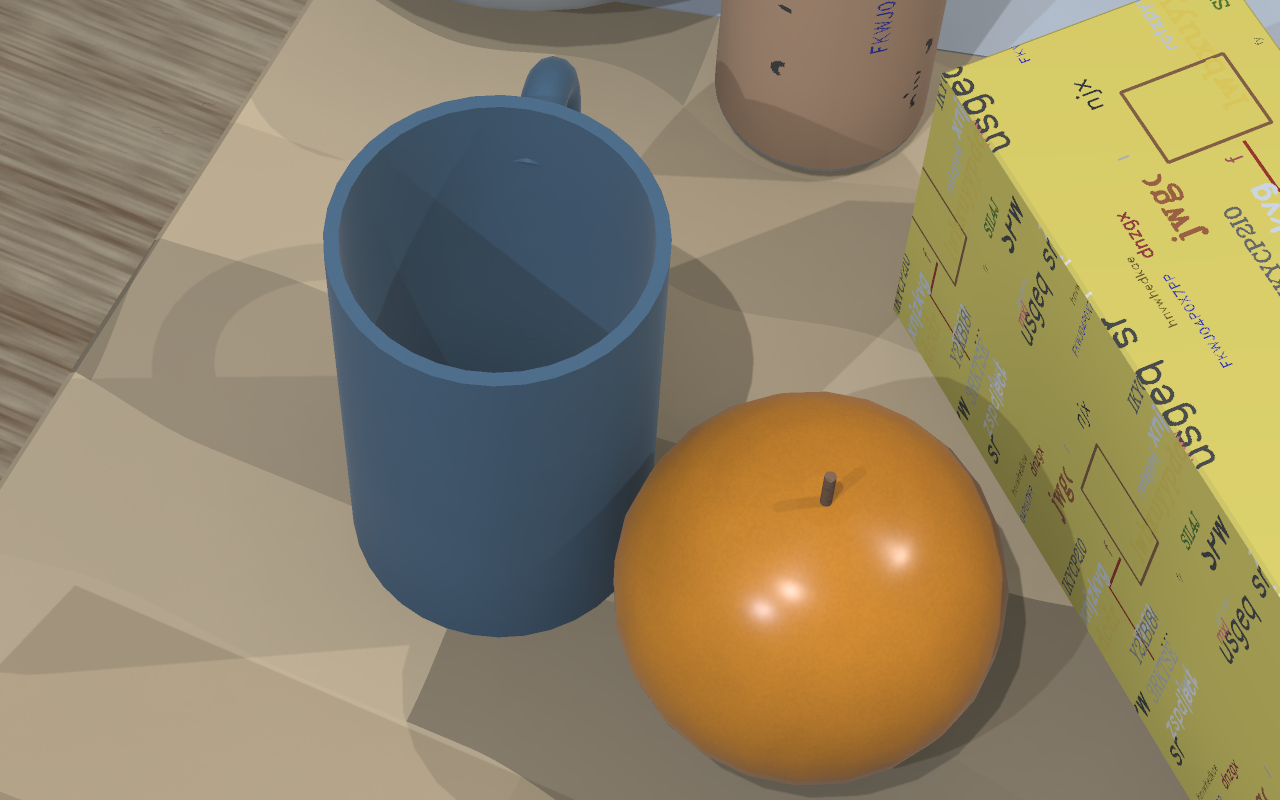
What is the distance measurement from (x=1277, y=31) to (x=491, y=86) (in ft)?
0.661

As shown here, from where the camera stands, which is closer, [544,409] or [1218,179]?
[544,409]

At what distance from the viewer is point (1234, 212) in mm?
591

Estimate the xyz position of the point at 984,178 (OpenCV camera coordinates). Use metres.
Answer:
(0.073, -0.047, 0.607)

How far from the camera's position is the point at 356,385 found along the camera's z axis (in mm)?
576

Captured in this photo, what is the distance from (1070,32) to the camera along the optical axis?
2.012 feet

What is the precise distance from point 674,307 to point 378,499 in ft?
0.359

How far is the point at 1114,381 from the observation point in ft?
1.912

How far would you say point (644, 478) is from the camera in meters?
0.622

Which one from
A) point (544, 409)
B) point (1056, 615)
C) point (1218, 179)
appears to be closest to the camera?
point (544, 409)

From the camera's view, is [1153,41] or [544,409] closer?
[544,409]

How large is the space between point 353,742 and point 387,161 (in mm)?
133

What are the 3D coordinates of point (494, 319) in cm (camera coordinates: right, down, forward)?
(-3.3, -1.8, 65.0)

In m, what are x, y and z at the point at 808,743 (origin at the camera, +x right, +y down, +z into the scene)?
(0.034, 0.069, 0.580)

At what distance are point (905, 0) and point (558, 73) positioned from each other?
9.3cm

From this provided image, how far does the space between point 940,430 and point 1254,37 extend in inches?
4.71

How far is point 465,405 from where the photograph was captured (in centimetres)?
55.4

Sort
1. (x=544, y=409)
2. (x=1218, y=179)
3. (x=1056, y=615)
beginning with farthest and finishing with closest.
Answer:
(x=1056, y=615) > (x=1218, y=179) > (x=544, y=409)

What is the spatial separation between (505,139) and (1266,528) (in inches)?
6.75

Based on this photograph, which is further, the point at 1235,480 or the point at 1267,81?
the point at 1267,81

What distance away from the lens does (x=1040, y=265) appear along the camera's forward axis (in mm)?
596

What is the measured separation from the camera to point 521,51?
0.725 m

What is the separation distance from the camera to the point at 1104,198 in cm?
59.2
